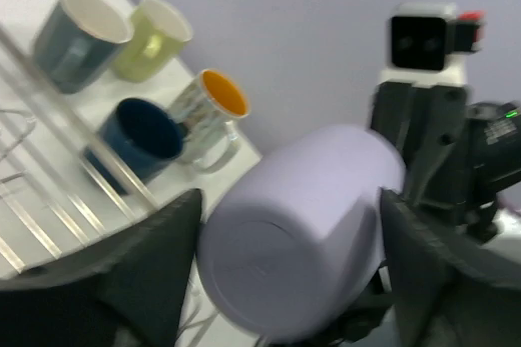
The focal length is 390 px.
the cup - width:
63 millimeters
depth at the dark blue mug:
496 millimeters
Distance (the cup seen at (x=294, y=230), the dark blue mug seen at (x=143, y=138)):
425 millimeters
